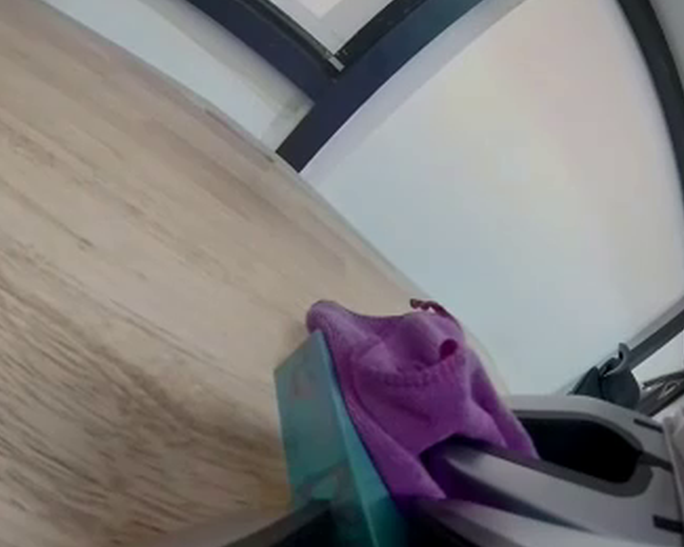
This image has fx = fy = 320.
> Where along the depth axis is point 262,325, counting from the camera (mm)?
175 millimeters
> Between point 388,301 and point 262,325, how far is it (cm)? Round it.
22 centimeters
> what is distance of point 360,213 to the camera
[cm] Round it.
90 centimeters
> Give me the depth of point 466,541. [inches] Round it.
2 inches
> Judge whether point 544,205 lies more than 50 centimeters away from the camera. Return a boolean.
true
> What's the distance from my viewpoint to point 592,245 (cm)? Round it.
97 centimeters
